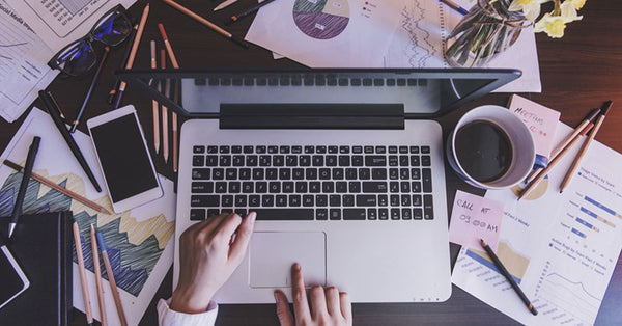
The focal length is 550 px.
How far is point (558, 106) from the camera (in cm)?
80.3
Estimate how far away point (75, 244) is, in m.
0.758
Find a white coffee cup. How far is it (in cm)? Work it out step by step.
Pixel: (514, 138)
Edges: (459, 119), (531, 169)
Size in pixels = sqrt((531 - 459)^2 + (169 - 119)^2) = 88 px
True size ≈ 11.7 cm
Depth = focal length * true size / size in pixels = 550 * 11.7 / 88 = 73.1 cm
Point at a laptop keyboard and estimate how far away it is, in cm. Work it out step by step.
Pixel: (312, 183)
Edges: (192, 181), (430, 183)
Size in pixels = sqrt((430 - 192)^2 + (183 - 181)^2) = 238 px
True size ≈ 33.0 cm
Depth = focal length * true size / size in pixels = 550 * 33.0 / 238 = 76.3 cm
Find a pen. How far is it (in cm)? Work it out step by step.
Pixel: (24, 185)
Edges: (9, 237), (37, 136)
Size in pixels = sqrt((37 - 9)^2 + (237 - 136)^2) = 105 px
True size ≈ 14.0 cm
Depth = focal length * true size / size in pixels = 550 * 14.0 / 105 = 73.3 cm
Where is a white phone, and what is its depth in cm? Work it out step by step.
Pixel: (124, 159)
Edges: (110, 112), (139, 205)
Size in pixels = sqrt((139 - 110)^2 + (205 - 112)^2) = 97 px
True size ≈ 13.5 cm
Depth = focal length * true size / size in pixels = 550 * 13.5 / 97 = 76.5 cm
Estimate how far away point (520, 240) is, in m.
0.772
